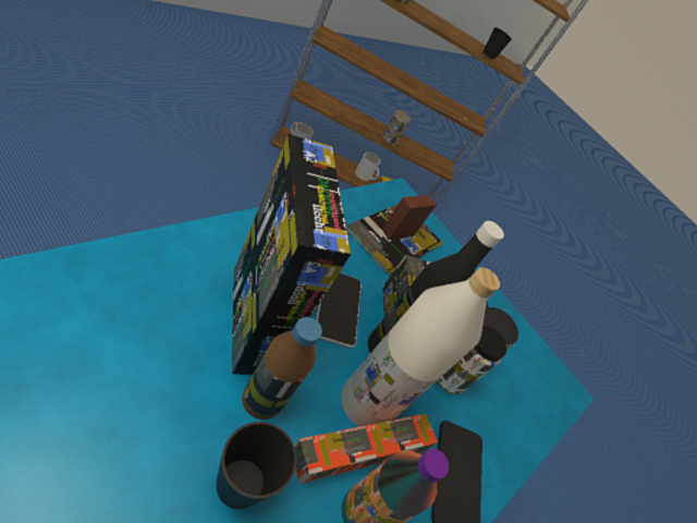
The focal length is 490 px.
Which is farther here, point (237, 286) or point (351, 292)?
point (351, 292)

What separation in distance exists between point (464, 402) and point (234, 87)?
2.13 metres

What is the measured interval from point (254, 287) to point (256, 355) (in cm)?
9.0

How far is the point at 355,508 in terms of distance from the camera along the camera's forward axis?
1.913 feet

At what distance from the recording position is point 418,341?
56.0 cm

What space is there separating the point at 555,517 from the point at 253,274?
1.56 meters

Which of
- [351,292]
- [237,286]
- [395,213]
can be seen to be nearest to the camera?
[237,286]

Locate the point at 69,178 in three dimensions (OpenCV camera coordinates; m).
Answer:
(-0.937, -0.281, 1.735)

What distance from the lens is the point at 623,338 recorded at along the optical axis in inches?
98.00

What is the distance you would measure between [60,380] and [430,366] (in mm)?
428

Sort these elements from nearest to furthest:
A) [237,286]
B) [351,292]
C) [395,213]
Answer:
[237,286], [351,292], [395,213]

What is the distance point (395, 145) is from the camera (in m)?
2.21

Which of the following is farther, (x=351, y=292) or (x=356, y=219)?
(x=356, y=219)

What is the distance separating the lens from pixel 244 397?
0.65 metres

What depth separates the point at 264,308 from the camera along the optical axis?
0.57 metres

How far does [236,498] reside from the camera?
527 millimetres

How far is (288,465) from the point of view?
55.7 centimetres

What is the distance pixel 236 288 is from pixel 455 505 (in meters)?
0.44

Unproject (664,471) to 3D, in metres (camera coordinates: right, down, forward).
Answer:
(1.357, 0.902, 1.984)

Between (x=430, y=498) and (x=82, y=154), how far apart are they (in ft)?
5.83

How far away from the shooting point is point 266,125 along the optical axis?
237.9 centimetres

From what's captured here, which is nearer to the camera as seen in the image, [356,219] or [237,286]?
[237,286]

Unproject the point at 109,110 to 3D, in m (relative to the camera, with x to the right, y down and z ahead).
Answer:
(-0.938, -0.595, 2.017)
